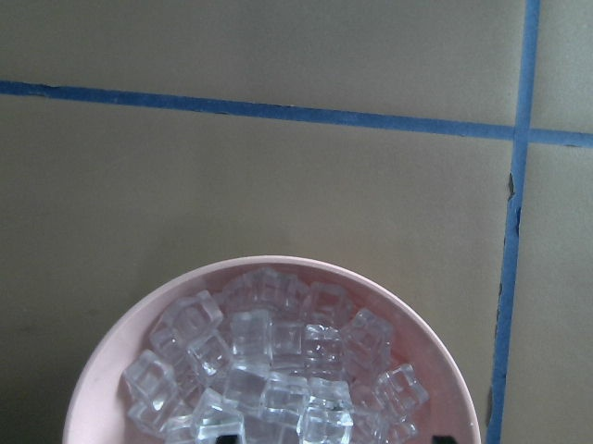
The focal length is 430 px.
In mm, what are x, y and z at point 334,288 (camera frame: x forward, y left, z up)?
(252, -21, -40)

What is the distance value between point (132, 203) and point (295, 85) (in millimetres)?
144

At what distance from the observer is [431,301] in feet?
0.999

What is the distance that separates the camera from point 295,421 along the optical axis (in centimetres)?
23.8

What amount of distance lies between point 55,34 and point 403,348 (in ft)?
1.059

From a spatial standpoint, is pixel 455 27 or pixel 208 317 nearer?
pixel 208 317

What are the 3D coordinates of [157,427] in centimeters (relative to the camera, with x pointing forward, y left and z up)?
(24.9, 8.2, -12.1)

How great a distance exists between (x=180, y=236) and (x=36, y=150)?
122 mm

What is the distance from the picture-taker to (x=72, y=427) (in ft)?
0.682

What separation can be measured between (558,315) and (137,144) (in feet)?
1.064

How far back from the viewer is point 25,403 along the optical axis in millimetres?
307

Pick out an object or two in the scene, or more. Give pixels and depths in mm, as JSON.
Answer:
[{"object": "ice", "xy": [279, 371], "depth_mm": 245}]

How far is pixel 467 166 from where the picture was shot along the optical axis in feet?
1.000

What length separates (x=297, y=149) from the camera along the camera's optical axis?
307mm

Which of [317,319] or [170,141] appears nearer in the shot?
[317,319]

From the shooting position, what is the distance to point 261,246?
0.307 metres

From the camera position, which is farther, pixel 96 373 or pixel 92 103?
pixel 92 103

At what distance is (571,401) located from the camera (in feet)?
0.995
